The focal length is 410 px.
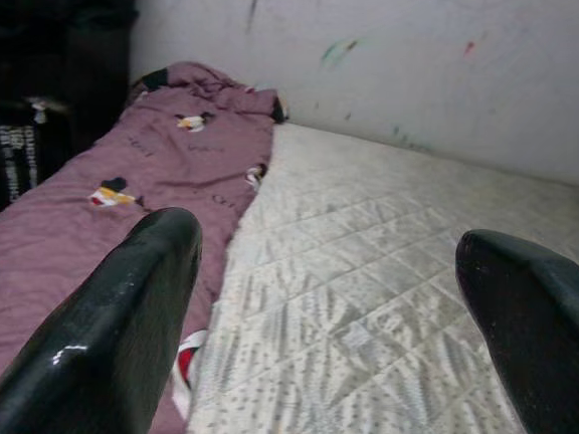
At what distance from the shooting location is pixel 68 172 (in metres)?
0.89

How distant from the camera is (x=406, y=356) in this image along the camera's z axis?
0.63 meters

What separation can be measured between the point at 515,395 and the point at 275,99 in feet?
4.42

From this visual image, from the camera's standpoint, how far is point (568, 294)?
66 mm

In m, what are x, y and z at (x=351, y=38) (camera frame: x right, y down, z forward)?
(0.206, -0.596, 1.340)

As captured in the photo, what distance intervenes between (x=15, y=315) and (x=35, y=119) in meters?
0.83

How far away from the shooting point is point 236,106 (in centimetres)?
133.4

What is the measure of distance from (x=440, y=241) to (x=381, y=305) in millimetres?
317

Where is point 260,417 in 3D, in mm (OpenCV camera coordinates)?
(-35, 248, 506)

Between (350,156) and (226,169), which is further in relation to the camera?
(350,156)

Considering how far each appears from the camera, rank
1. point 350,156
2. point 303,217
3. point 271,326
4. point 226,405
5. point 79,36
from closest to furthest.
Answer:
point 226,405
point 271,326
point 303,217
point 79,36
point 350,156

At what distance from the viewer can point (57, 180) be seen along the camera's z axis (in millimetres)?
854

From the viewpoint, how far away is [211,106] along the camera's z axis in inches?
51.12

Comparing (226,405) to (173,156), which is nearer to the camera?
(226,405)

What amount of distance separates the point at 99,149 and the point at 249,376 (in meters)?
0.69

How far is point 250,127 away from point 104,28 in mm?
460

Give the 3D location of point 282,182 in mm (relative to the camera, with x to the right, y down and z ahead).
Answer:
(-17, -90, 1057)

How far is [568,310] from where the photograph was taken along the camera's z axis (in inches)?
2.52

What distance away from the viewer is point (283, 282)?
72.7 centimetres

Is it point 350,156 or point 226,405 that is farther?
point 350,156

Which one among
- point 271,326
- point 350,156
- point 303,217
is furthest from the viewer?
point 350,156

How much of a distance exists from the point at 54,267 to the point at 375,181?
2.733 feet

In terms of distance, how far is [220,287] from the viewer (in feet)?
2.23
